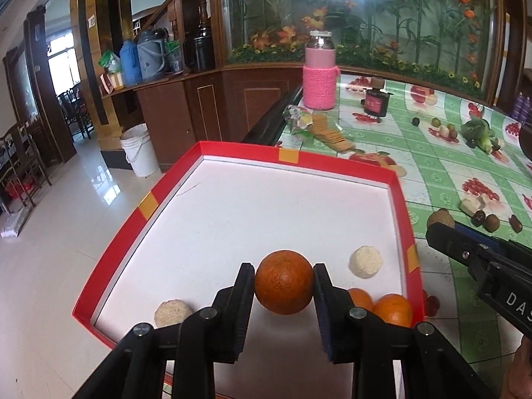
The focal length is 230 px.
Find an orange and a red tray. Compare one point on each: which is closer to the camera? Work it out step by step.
Orange: at (283, 282), depth ≈ 9.7 cm
Red tray: at (391, 178), depth ≈ 25.7 cm
Depths: 9.7 < 25.7
Closer to the camera: orange
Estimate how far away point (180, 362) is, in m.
0.050
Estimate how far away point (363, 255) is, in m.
0.178
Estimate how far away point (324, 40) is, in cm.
37.9
